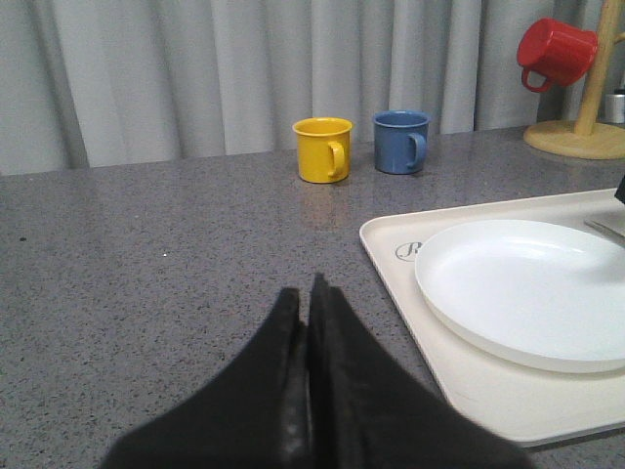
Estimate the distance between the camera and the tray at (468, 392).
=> approx. 301 mm
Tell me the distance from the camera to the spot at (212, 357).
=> approx. 339 mm
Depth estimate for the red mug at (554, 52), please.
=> approx. 617 mm
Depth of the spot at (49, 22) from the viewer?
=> approx. 627 mm
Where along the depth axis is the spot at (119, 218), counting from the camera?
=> approx. 549 mm
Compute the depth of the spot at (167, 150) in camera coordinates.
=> approx. 711 mm
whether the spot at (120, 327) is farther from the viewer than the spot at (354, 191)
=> no
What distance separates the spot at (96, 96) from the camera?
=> approx. 660 mm
